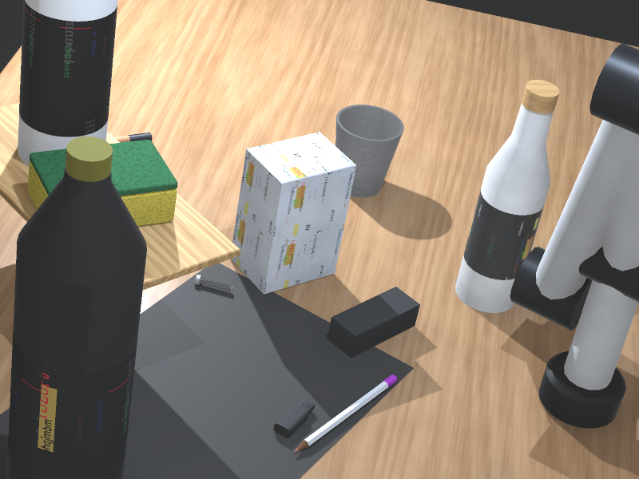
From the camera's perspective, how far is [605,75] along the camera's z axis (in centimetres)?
100.8

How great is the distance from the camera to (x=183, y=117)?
5.261 feet

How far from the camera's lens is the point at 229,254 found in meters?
1.213

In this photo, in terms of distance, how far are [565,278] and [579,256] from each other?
1.68 inches

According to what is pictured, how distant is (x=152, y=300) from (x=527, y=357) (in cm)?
34.9

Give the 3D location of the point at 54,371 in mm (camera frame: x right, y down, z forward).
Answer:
(-183, 91, 1015)

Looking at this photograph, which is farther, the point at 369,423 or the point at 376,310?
the point at 376,310

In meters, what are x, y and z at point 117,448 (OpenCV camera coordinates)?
(-0.149, 0.154, 1.087)

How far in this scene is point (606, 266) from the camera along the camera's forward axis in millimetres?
1202

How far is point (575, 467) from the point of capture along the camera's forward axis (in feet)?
4.088

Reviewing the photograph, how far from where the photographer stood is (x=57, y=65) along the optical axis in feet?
3.941

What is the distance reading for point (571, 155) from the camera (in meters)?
1.667

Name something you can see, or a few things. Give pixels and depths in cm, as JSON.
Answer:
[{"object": "block", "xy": [373, 322], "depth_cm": 132.2}, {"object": "cup", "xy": [368, 144], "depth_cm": 148.1}]

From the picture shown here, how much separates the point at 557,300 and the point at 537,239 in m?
0.245

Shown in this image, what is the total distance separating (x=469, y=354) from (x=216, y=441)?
0.891 feet

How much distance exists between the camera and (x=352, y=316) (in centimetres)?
132.4

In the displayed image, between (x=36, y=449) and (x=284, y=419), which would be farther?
(x=284, y=419)

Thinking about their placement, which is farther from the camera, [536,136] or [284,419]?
[536,136]
